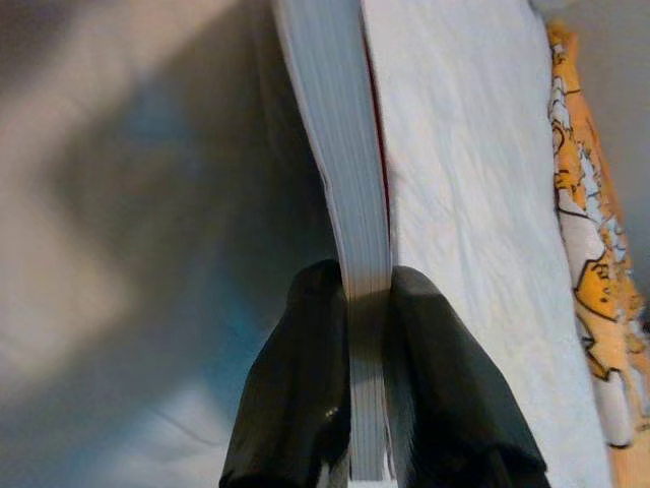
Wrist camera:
In the comparison between the surface at <577, 350> and the surface at <94, 244>, the closer to the camera is the surface at <94, 244>.
The camera sees the surface at <462, 253> at a depth of 29.7 cm.
Between the surface at <346, 260> and the surface at <563, 60>, the one that comes first in depth is the surface at <346, 260>.
The camera's distance to the surface at <410, 143> comes out to 26.2 cm.
Looking through the camera, the surface at <581, 223> is about 66.8 cm away.
The surface at <577, 350> lies at a distance from the surface at <563, 60> of about 62.7 cm.
